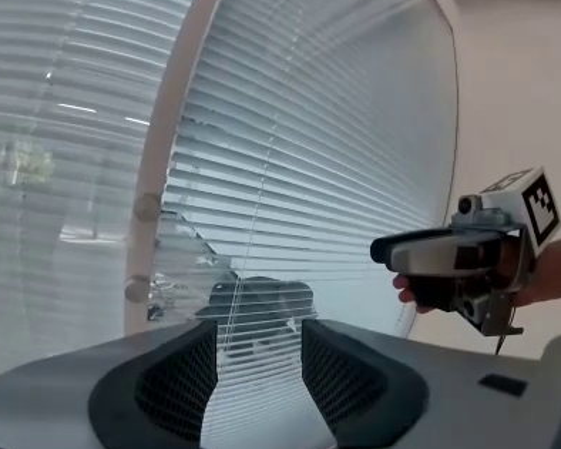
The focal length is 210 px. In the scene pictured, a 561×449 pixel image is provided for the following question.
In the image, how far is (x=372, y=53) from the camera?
443mm

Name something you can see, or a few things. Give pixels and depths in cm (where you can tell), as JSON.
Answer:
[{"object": "cord", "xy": [257, 221]}, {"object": "blinds", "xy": [316, 138], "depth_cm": 39.6}]

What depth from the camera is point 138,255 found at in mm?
237

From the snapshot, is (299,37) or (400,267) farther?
(299,37)

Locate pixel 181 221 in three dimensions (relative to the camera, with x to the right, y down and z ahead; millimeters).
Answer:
(-141, -4, 286)

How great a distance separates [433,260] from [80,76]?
0.416 m

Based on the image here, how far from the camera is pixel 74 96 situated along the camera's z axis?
16.2 centimetres

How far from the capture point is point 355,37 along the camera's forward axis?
40.4cm

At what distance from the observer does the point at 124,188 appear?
0.713 ft

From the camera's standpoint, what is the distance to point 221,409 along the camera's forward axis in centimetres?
39.9

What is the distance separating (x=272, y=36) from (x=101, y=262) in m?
0.445

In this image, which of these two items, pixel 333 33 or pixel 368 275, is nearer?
pixel 333 33

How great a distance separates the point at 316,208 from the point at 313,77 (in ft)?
0.846

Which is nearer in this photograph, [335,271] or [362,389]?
[362,389]

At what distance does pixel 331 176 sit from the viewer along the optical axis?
1.421ft

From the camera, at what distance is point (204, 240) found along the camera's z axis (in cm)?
31.3

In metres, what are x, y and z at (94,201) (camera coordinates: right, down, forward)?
(-0.220, -0.026, 0.201)

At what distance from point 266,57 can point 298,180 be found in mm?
224
